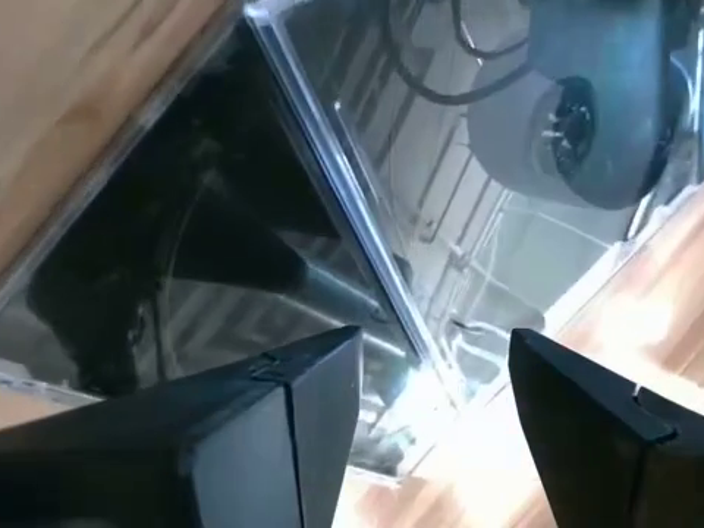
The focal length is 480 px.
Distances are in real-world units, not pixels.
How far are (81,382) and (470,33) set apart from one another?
0.386ft

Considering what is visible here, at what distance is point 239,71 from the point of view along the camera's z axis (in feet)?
0.30

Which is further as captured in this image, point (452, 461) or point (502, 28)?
point (452, 461)

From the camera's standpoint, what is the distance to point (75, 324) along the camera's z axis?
0.10 m

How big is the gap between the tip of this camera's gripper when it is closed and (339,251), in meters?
0.04

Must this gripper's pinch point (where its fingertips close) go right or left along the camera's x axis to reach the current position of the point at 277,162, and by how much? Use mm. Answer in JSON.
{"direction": "left", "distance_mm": 35}

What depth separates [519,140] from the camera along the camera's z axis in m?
0.14

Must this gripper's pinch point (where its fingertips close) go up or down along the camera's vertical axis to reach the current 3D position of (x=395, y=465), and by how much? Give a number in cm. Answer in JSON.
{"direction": "down", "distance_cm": 6.0}

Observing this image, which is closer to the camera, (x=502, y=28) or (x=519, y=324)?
(x=502, y=28)

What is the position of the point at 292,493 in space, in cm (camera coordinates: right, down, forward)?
(-0.7, 2.9, 6.0)

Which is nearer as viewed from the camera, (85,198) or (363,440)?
(85,198)

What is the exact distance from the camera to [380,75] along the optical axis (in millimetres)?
107

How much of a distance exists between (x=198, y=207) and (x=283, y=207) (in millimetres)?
18

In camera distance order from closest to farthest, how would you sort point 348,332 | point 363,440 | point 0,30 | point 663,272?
point 0,30
point 348,332
point 363,440
point 663,272

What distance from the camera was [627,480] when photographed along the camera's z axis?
0.193 feet

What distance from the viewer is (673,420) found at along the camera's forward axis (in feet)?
0.20

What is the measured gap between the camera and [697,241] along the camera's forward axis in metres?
0.23

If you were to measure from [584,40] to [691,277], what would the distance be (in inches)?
7.28

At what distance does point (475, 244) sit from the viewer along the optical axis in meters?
0.15

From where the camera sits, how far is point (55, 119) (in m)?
0.08

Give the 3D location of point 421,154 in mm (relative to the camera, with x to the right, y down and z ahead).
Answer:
(18, -28, 122)

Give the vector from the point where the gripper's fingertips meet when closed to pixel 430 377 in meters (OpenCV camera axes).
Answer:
(0.008, 0.021, 0.058)

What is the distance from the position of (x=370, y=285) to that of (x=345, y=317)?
0.038ft

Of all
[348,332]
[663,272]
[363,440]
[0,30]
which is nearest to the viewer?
[0,30]

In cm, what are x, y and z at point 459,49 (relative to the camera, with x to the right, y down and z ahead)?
(2.6, -5.2, 11.3)

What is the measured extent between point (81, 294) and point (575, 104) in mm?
140

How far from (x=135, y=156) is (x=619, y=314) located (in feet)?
0.73
